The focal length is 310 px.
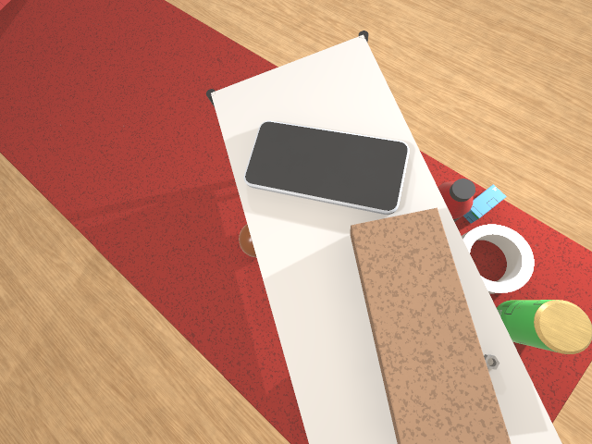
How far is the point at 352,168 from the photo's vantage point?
292mm

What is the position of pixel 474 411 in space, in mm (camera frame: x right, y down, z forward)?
(119, 126, 207)

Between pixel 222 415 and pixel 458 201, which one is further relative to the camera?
pixel 222 415

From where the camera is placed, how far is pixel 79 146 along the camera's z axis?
72.8 centimetres

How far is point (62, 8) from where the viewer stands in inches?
33.64

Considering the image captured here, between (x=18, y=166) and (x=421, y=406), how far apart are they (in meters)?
0.953

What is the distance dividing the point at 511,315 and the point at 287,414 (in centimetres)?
38.6

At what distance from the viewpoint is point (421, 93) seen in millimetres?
1659

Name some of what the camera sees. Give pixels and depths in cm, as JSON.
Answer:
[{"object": "can", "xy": [547, 325], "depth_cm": 39.4}, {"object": "box", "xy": [485, 203], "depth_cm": 52.5}, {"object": "phone", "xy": [328, 166], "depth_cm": 29.6}]

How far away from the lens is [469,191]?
428 mm

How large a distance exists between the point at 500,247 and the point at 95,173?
83.7cm

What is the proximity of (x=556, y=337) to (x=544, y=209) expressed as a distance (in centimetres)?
133.1

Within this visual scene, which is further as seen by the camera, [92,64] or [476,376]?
[92,64]

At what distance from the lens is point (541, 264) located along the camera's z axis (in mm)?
523

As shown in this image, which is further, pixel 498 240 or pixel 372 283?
pixel 498 240

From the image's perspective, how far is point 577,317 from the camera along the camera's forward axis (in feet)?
1.284

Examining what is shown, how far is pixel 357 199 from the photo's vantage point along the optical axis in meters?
0.284

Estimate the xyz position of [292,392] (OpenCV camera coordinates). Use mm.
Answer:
(-6, 291, 530)
